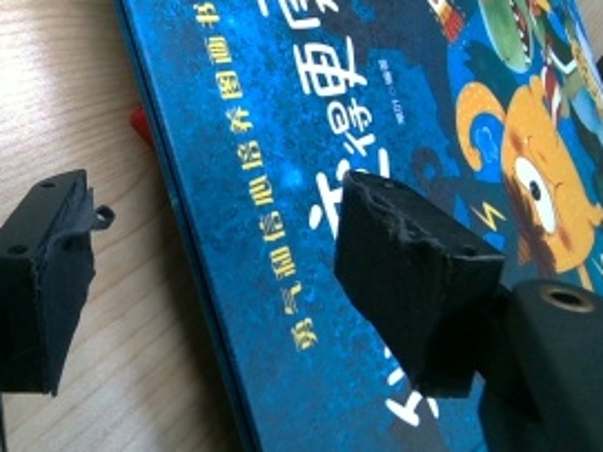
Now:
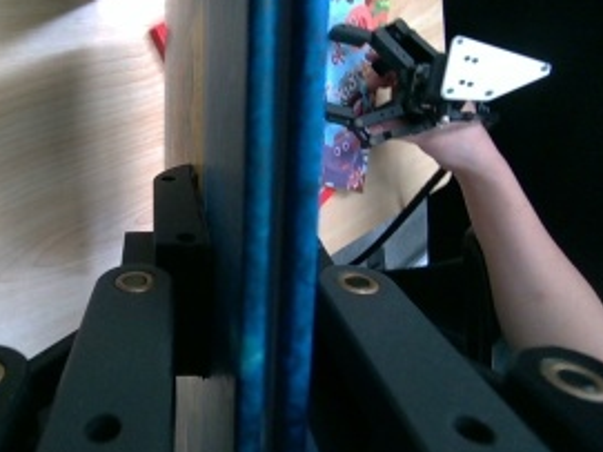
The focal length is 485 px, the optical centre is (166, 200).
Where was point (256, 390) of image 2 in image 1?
moved
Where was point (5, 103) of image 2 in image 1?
out of view
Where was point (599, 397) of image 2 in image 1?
on the gripper
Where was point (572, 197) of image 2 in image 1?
out of view
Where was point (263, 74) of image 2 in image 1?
moved
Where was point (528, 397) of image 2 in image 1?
on the gripper
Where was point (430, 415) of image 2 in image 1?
on the gripper
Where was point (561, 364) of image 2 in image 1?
on the gripper
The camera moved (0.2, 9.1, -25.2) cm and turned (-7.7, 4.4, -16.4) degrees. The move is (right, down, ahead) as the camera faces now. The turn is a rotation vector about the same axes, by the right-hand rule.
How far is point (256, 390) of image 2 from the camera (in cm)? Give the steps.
In image 1: it moved, so can't triangulate
Depth ≈ 6.6 cm
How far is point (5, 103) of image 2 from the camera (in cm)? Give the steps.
In image 1: out of view, so can't triangulate
Depth ≈ 32.6 cm
